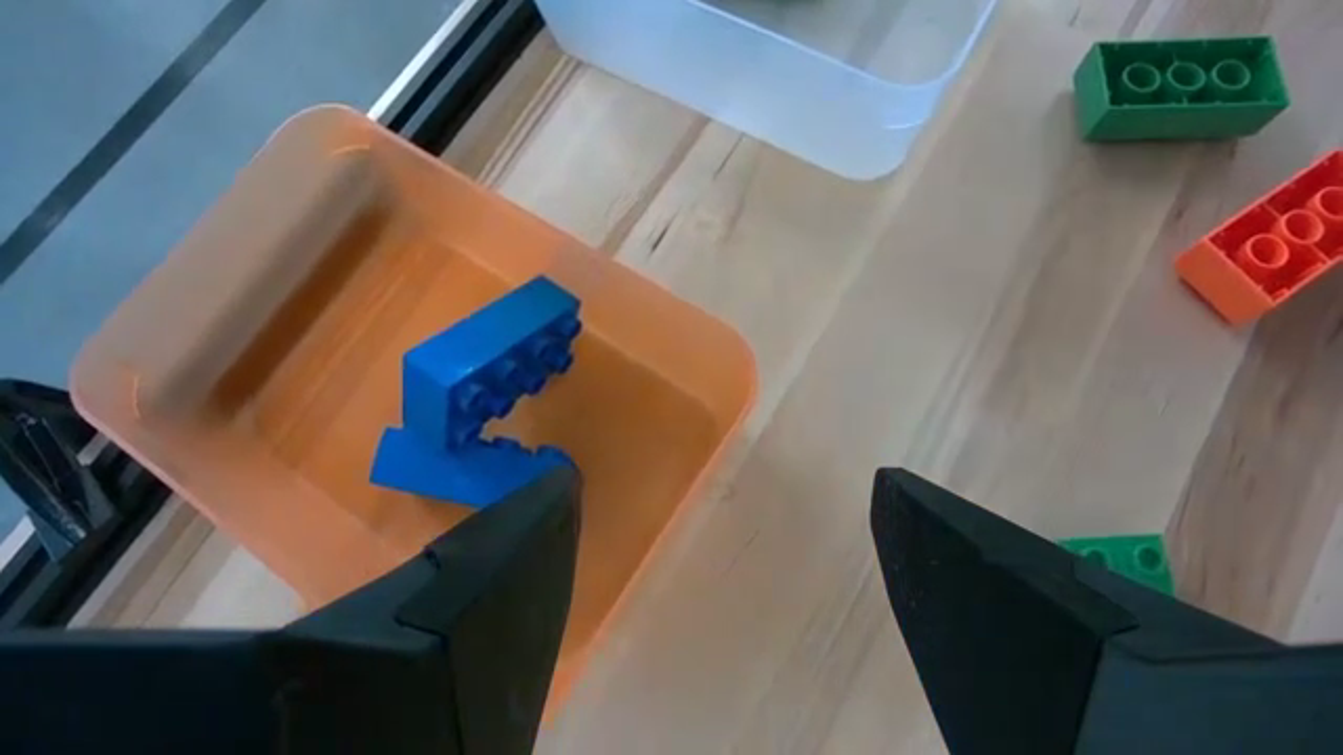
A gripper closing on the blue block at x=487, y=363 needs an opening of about 1.2 inches.
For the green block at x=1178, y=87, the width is 1.4 inches.
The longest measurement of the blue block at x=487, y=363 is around 2.6 inches.
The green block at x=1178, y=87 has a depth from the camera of 9.9 inches.
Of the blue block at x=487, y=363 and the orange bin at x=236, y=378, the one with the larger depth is the orange bin.
